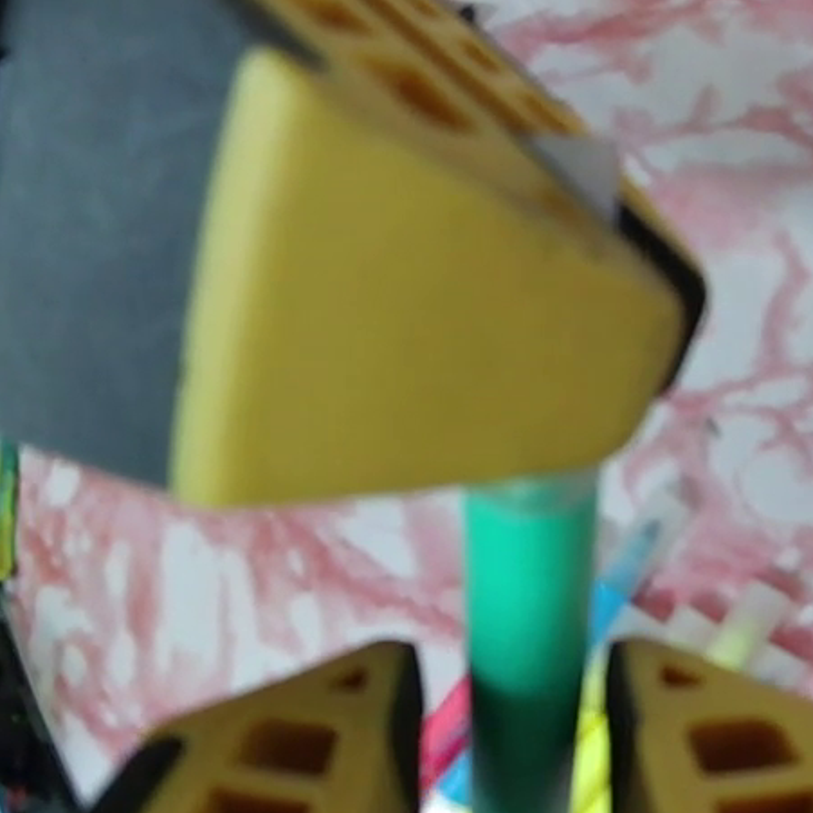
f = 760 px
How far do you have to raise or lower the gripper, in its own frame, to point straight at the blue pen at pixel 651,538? down by 8.6cm
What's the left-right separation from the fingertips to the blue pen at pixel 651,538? right by 4.0cm
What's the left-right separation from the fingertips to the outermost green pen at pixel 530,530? left by 0.1cm
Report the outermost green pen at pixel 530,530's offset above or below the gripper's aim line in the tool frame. up by 2.8cm
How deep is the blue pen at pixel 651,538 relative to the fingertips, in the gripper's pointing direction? approx. 11.5cm
